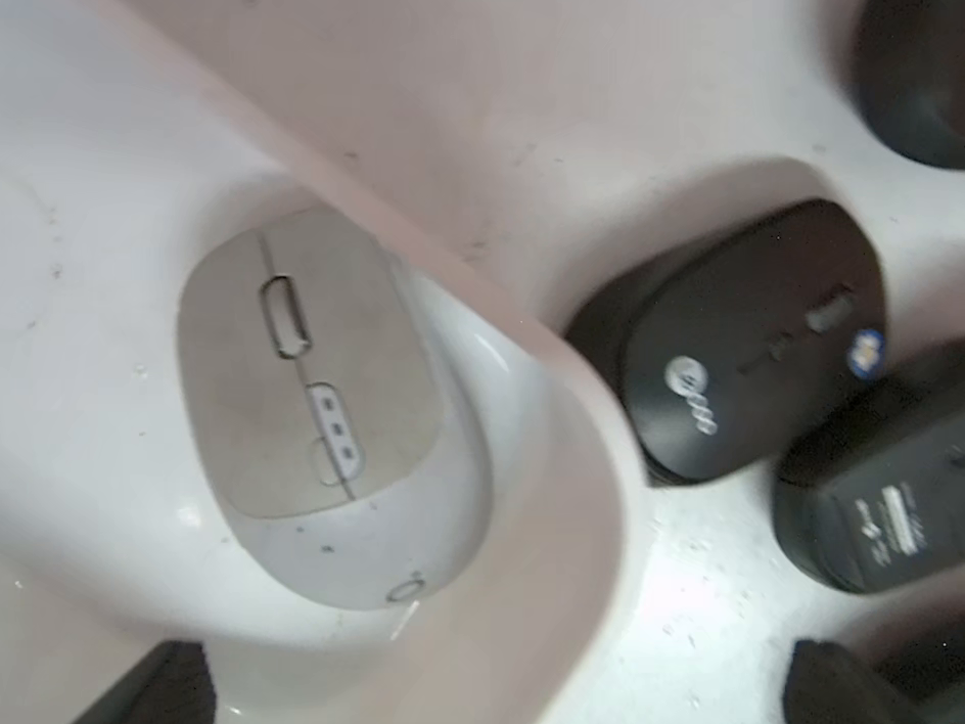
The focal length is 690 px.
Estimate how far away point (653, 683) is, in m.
0.22
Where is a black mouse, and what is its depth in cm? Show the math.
Position in the image: (732, 341)
Opposite edges: (689, 243), (805, 430)
Apparent size = √((805 − 689)² + (430 − 243)²) = 220 px
True size ≈ 5.9 cm
Distance from the camera = focal length × true size ÷ apparent size = 690 × 5.9 ÷ 220 = 18.5 cm
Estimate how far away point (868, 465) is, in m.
0.19
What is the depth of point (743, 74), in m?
0.20
